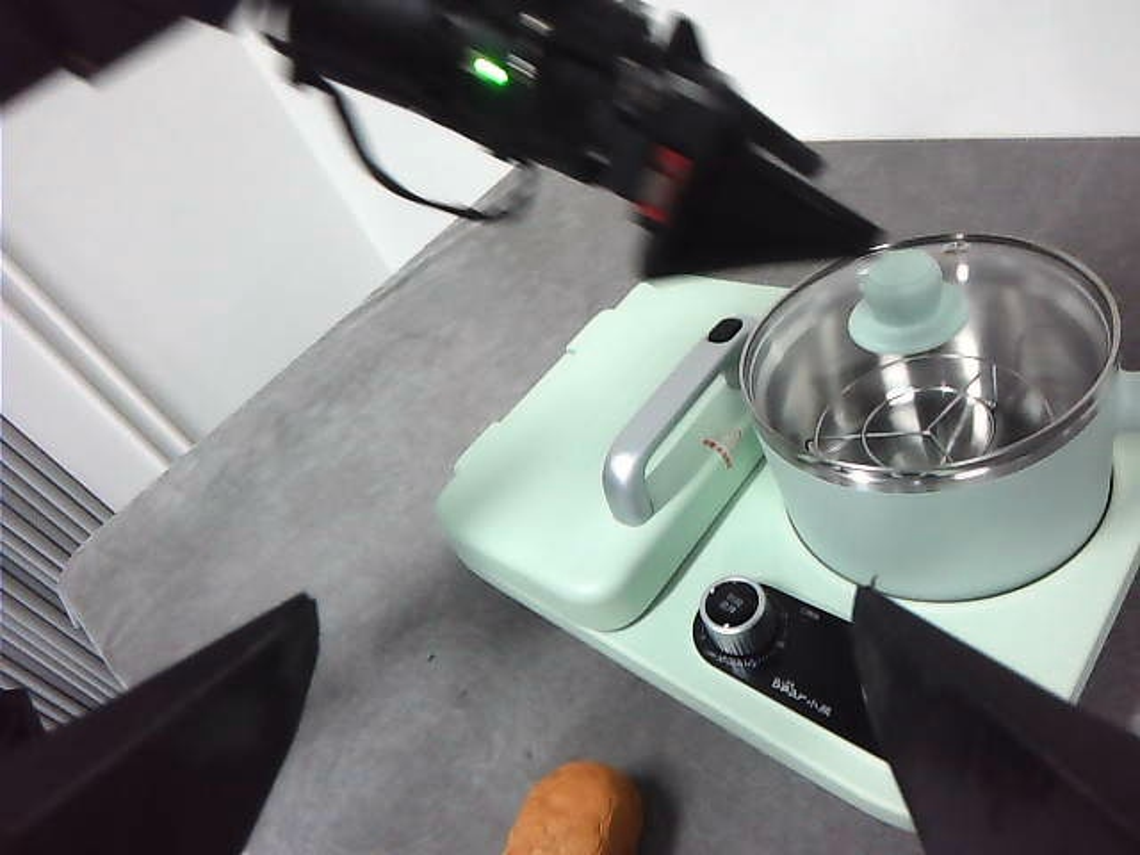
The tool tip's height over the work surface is 306 mm.
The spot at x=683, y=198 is 272 mm above the work surface.
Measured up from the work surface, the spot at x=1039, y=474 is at 129 mm.
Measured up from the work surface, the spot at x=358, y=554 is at 0 mm.
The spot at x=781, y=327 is 146 mm above the work surface.
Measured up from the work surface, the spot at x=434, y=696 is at 0 mm.
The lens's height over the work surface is 403 mm.
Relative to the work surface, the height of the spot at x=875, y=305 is 180 mm.
